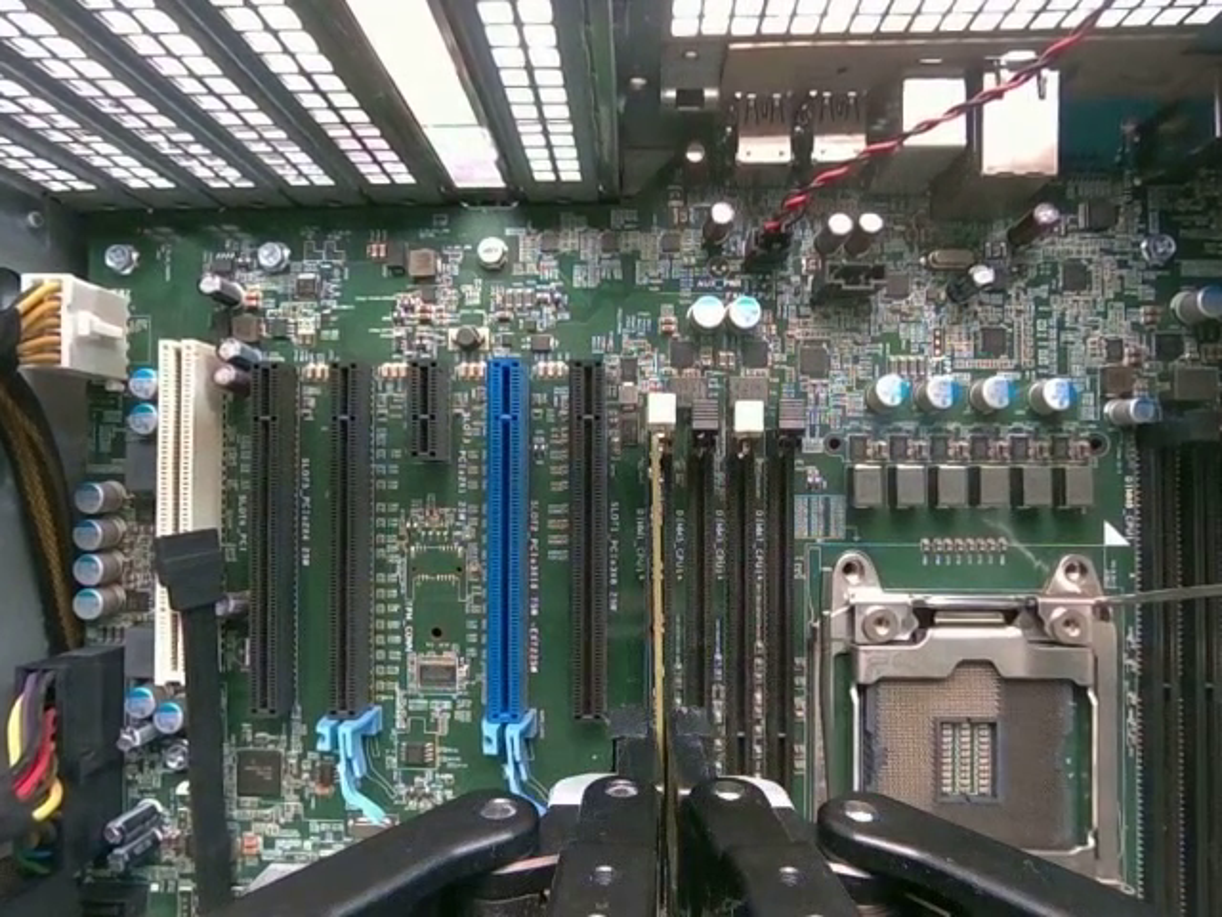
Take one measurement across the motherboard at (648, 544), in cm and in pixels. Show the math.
Actual span ≈ 26.4 cm
Endpoints: (124, 559), (1140, 531)
Span in pixels = √((1140 − 124)² + (559 − 531)²) = 1016 px
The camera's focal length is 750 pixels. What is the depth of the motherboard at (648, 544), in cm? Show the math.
Depth = focal length × actual span ÷ span in pixels = 750 × 26.4 ÷ 1016 = 19.5 cm
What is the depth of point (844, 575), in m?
0.191
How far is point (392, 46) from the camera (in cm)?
12.7
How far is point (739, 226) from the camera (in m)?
0.194
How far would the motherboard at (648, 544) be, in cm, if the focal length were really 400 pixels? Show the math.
Depth = focal length × actual span ÷ span in pixels = 400 × 26.4 ÷ 1016 = 10.4 cm
